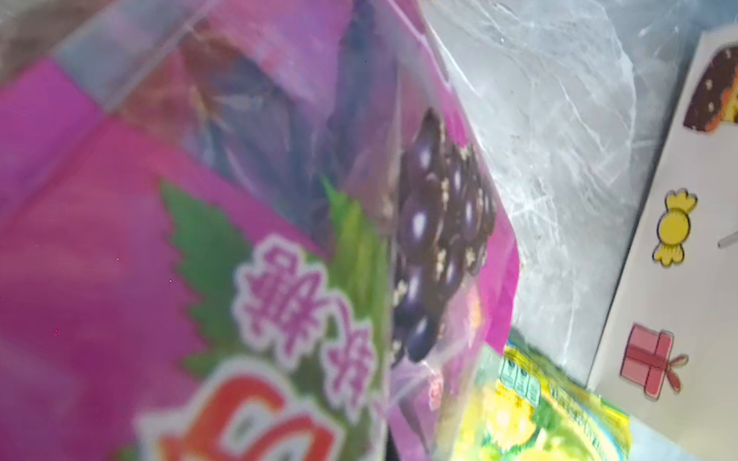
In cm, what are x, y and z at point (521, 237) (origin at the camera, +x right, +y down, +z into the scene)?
(8.1, 0.2, 26.7)

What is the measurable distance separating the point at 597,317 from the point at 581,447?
6.9 cm

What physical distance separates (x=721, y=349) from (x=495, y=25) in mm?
177

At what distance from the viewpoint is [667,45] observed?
29.5 centimetres

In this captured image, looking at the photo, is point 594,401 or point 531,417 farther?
point 594,401

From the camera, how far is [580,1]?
0.870 feet

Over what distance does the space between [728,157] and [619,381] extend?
12.5 cm

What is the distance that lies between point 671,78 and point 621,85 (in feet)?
0.141

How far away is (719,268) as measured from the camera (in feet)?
0.805

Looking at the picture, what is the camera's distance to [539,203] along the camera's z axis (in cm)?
26.9

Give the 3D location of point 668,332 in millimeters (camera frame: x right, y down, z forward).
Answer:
(152, 46, 261)

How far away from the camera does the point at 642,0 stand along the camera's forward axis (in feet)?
0.929

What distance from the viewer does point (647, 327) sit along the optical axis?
0.273 metres

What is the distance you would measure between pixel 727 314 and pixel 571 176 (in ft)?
0.299

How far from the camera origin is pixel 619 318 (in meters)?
0.291

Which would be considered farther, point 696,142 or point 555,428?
point 696,142

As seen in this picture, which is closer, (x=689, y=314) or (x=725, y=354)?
(x=725, y=354)

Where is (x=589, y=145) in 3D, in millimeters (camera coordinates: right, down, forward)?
(125, -47, 279)

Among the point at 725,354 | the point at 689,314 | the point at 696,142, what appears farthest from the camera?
the point at 696,142

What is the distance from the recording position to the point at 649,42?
11.39 inches

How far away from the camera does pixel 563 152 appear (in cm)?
27.2

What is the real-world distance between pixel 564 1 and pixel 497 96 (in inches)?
2.71

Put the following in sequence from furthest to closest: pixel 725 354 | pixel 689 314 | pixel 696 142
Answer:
pixel 696 142 > pixel 689 314 > pixel 725 354
